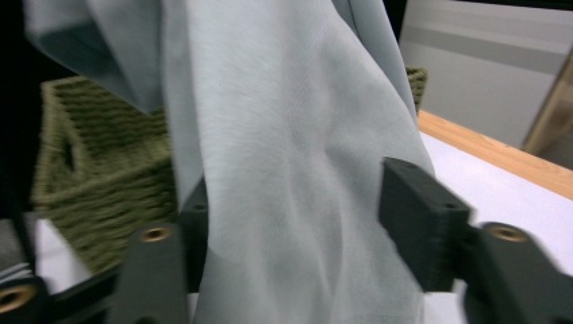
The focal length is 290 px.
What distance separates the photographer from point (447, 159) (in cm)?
38.5

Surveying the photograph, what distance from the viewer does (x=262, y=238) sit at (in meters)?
0.090

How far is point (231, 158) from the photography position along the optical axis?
0.280ft

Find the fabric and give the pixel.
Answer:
[291,135]

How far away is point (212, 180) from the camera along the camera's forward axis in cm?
8.2

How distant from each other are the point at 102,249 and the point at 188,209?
191 millimetres

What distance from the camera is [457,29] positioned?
1.332 m

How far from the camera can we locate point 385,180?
0.322 ft

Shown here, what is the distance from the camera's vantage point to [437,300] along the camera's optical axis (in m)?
0.238

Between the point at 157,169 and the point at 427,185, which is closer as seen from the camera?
the point at 427,185

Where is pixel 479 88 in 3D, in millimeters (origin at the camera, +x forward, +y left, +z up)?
(1345, -890, 339)

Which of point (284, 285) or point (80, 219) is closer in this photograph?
point (284, 285)

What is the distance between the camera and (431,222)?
0.236ft

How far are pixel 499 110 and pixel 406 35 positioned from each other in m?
0.589

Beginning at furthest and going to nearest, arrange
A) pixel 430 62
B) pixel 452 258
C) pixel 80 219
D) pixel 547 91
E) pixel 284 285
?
pixel 430 62 > pixel 547 91 > pixel 80 219 > pixel 284 285 > pixel 452 258

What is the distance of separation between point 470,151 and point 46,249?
1.736 ft

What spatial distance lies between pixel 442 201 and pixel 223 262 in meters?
0.058

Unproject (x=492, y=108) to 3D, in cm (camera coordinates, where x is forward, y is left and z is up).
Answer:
(133.1, -94.3, 24.3)
